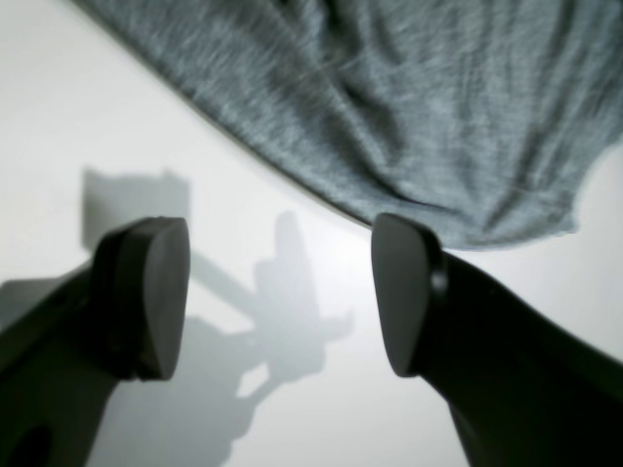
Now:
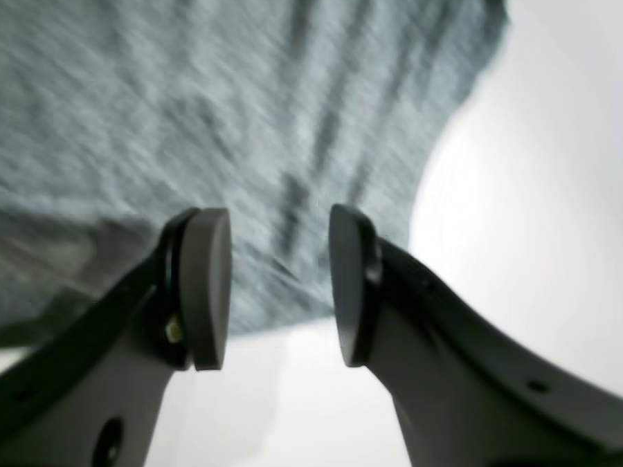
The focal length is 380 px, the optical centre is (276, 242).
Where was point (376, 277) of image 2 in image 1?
on the gripper
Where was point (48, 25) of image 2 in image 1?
out of view
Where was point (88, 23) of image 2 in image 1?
out of view
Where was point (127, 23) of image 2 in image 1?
out of view
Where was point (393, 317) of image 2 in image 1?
on the gripper
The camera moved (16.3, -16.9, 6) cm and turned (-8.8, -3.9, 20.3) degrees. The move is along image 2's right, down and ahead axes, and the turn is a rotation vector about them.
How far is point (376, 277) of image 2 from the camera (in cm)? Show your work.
Match in image 1: it moves with the camera, so can't triangulate
Estimated depth ~ 8.7 cm
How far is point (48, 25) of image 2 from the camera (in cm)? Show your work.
Match in image 1: out of view, so can't triangulate
Estimated depth ~ 13.7 cm
